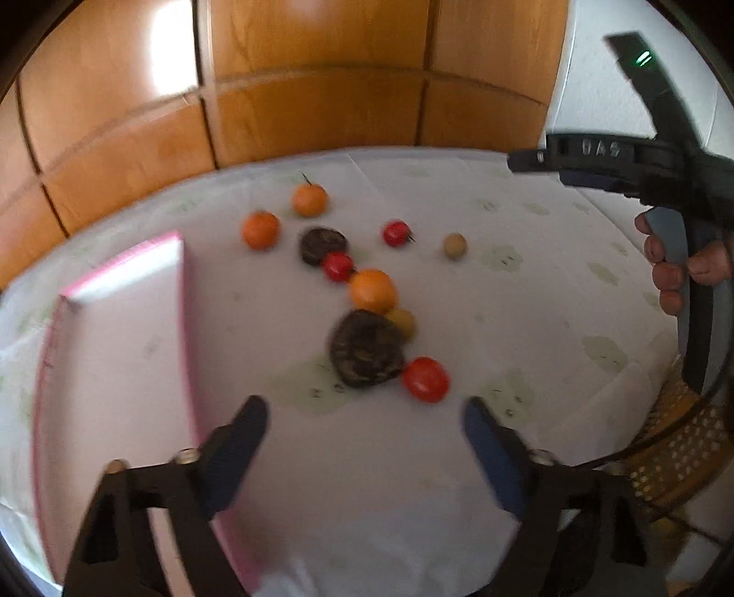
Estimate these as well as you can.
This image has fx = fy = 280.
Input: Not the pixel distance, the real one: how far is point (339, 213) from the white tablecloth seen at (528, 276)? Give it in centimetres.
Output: 22.0 centimetres
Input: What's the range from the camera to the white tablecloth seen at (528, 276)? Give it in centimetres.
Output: 26.2 centimetres
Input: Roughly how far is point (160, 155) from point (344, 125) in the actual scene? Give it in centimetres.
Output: 32.9 centimetres
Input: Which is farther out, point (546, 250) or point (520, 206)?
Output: Point (520, 206)
